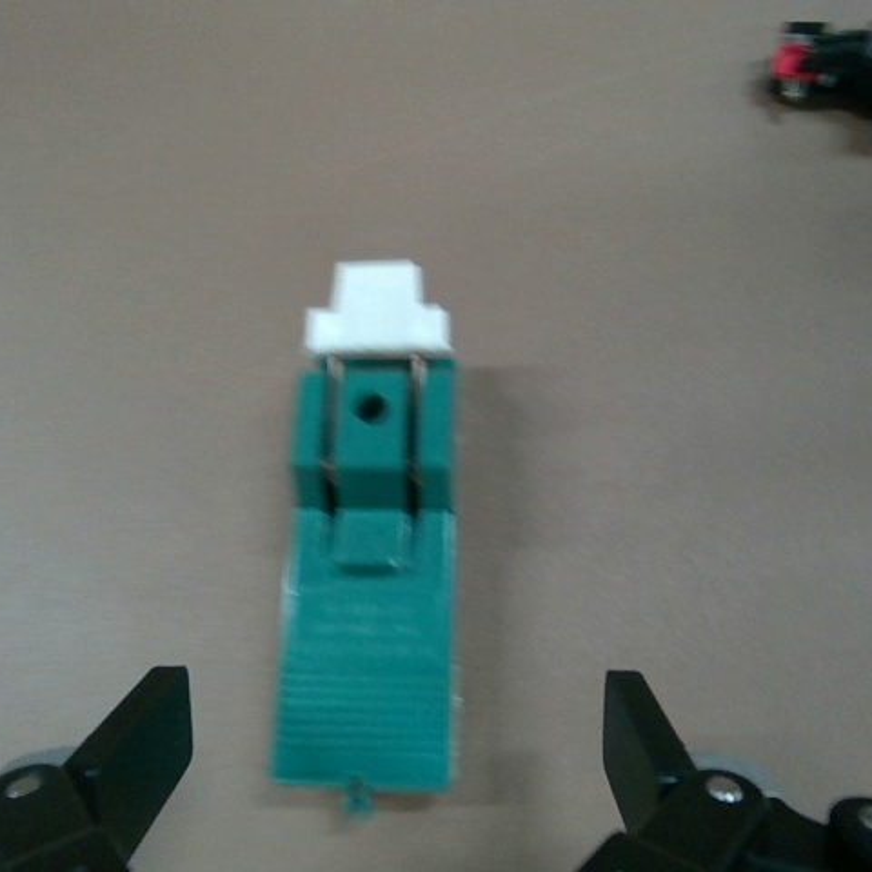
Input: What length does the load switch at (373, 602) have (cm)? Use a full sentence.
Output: Tip to tip, the load switch at (373, 602) measures about 14.2 cm.
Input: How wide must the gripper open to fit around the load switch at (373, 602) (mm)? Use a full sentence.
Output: Edge to edge, the load switch at (373, 602) spans 44 mm.
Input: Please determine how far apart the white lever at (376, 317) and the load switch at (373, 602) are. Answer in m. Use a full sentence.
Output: Measured in 3D, the distance from the white lever at (376, 317) to the load switch at (373, 602) is 0.076 m.
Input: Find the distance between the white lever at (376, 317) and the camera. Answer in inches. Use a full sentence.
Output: Looking through the camera, the white lever at (376, 317) is about 7.6 in away.
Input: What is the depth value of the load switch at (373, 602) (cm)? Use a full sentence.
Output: Looking through the camera, the load switch at (373, 602) is about 17.9 cm away.
